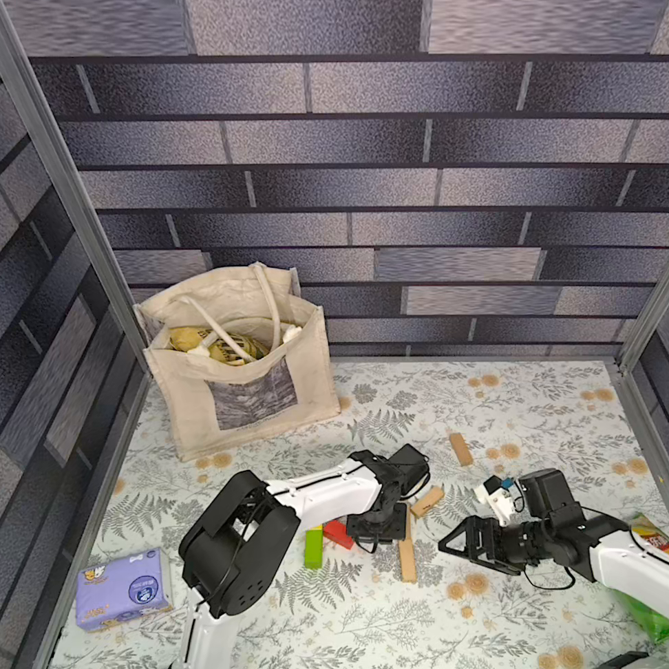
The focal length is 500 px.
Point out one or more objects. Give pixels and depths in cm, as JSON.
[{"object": "yellow items inside bag", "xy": [184, 339], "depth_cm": 92.3}, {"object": "beige canvas tote bag", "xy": [236, 354], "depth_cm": 91.5}]
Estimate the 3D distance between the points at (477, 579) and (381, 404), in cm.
44.3
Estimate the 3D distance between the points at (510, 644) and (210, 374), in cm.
67.4
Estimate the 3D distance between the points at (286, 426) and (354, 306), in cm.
31.9
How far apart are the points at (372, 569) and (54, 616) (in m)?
0.580
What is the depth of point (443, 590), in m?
0.883
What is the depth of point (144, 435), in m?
1.101
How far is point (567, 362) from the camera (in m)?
1.239
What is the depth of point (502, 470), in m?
1.040
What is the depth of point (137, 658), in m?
0.810
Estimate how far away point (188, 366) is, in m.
0.853
